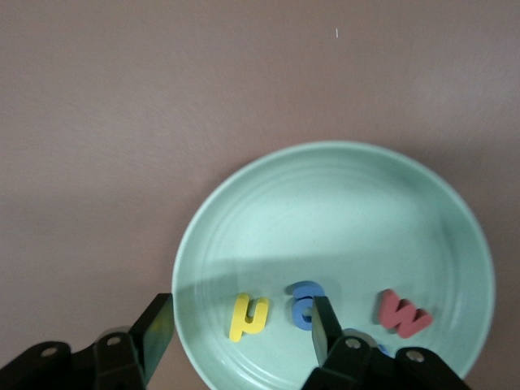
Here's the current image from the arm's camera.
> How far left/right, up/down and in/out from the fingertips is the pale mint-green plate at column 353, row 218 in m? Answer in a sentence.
The move that takes the tool tip to the pale mint-green plate at column 353, row 218, in its own frame, is 0.071 m to the right, 0.044 m up and 0.052 m forward.
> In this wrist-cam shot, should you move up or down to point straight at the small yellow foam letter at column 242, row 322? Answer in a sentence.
Going by the hand-eye camera, the hand must shift toward the small yellow foam letter at column 242, row 322 down.
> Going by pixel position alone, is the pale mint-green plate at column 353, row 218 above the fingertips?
Yes.
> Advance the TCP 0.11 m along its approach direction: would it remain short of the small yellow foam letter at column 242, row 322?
No.
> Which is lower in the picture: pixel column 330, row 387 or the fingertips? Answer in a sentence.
Pixel column 330, row 387 is lower in the picture.
